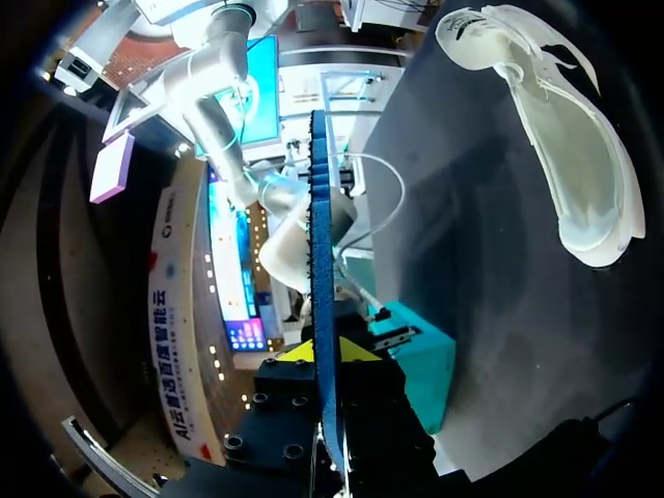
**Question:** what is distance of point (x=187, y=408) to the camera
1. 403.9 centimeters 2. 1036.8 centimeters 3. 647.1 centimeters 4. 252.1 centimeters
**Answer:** 1

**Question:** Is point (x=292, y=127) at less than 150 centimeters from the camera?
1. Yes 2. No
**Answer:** 2

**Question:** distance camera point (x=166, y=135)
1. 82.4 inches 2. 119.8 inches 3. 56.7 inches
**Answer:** 2

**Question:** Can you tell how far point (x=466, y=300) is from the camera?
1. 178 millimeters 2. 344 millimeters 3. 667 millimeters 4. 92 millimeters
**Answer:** 2

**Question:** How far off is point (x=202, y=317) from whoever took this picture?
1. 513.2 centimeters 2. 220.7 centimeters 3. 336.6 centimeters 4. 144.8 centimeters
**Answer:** 1

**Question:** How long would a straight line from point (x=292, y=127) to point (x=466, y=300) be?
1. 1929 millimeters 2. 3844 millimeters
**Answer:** 2

